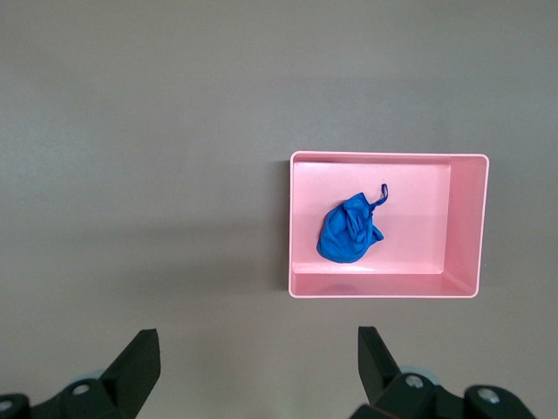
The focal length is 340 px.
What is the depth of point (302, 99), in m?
0.61
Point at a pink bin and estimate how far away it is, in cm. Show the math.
Pixel: (431, 218)
Edge pixels: (290, 224), (482, 226)
Span in the image = √((482 - 290)² + (226 - 224)²) = 192 px
Physical span ≈ 33.2 cm
Depth = focal length · physical span / span in the image = 340 · 33.2 / 192 = 58.8 cm
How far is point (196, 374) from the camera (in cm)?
68.2
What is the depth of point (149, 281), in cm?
65.6
